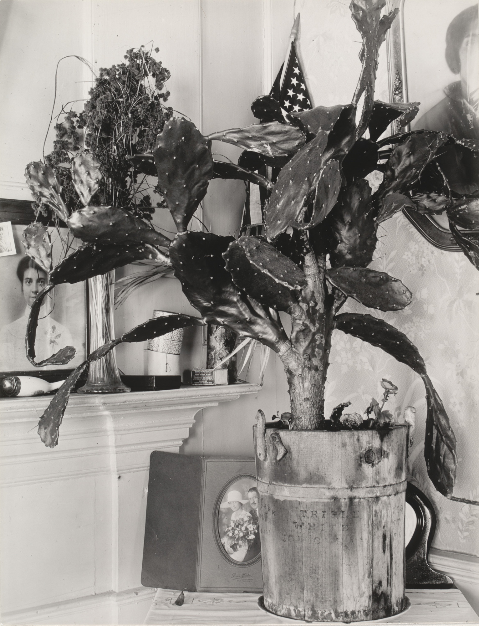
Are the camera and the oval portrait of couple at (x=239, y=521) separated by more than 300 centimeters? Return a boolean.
False
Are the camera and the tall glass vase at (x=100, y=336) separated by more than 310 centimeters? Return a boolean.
False
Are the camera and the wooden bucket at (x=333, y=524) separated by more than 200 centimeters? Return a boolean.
False
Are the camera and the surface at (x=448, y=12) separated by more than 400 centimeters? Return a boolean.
False
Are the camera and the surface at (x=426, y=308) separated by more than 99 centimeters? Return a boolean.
True
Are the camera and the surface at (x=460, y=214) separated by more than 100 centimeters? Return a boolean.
True
